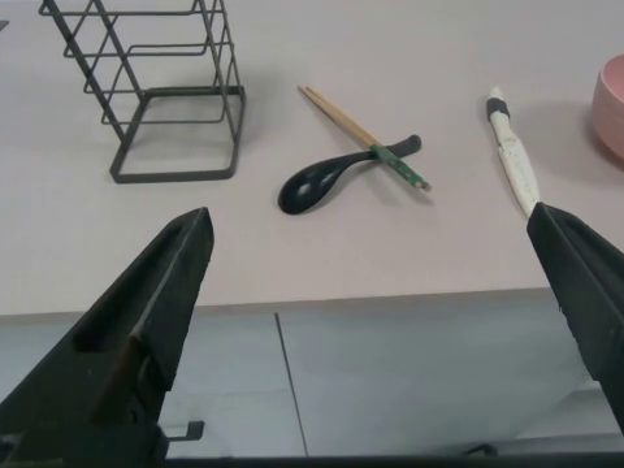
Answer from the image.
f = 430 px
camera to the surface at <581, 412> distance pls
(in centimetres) ~96.7 centimetres
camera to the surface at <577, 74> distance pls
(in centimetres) ~54.4 centimetres
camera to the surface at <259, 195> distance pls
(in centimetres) ~39.8 centimetres
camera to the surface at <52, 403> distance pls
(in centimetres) ~7.0 centimetres
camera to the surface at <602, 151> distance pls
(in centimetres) ~43.4 centimetres
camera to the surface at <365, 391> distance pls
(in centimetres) ~55.8 centimetres
